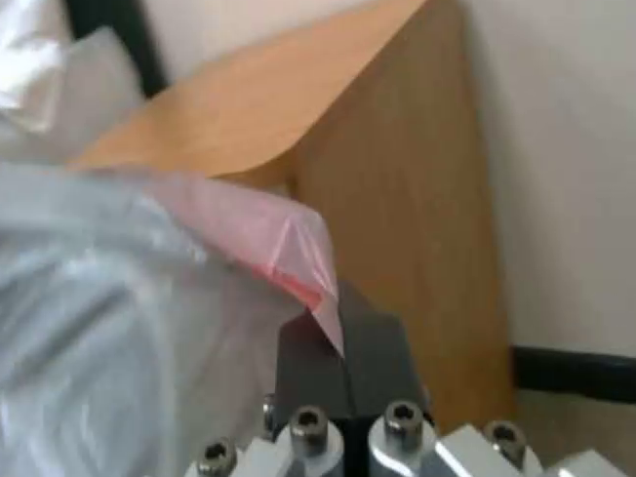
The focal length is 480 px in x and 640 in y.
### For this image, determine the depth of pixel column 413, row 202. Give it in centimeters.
41.5cm

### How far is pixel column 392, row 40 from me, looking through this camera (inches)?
15.2in

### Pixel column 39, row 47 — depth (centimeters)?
61.7cm

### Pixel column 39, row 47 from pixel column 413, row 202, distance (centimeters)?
52.3cm

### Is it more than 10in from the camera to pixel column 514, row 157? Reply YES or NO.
YES

